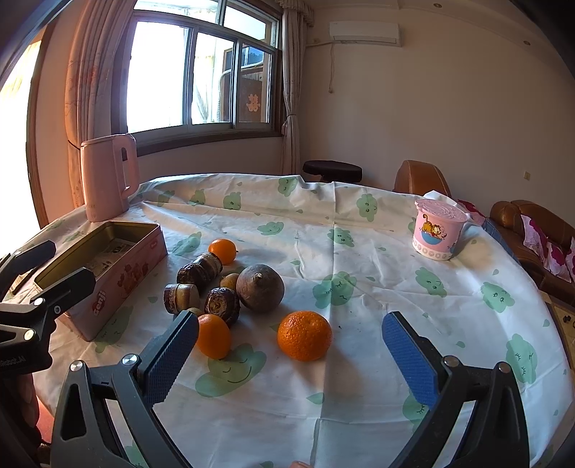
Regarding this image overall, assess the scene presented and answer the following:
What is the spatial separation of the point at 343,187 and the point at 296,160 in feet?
6.775

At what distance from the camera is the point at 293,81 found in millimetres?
1951

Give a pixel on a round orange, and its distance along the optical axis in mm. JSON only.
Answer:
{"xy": [304, 336], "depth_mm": 158}

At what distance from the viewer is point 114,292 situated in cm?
19.6

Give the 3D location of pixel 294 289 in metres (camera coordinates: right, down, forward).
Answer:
(0.008, 0.064, 0.254)

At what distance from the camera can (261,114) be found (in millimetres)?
2160

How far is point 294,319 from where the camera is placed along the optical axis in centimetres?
17.2

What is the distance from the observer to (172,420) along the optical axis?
0.340ft

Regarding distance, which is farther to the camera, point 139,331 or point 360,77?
point 360,77

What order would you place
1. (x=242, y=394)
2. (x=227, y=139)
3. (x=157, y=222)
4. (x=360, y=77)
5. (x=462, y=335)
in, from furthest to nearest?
1. (x=360, y=77)
2. (x=227, y=139)
3. (x=157, y=222)
4. (x=462, y=335)
5. (x=242, y=394)

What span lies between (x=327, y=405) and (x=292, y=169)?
2.415 metres

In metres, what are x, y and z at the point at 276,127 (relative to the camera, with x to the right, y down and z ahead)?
(-0.126, -1.174, 2.240)

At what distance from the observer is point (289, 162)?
7.731ft

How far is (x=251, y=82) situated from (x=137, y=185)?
2.011 m

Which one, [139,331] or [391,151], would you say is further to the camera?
[391,151]

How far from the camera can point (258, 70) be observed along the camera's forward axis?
6.225ft

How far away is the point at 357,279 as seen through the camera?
0.875 ft

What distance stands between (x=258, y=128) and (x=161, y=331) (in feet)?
7.265

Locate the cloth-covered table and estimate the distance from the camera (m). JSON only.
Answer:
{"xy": [359, 253], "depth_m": 0.330}
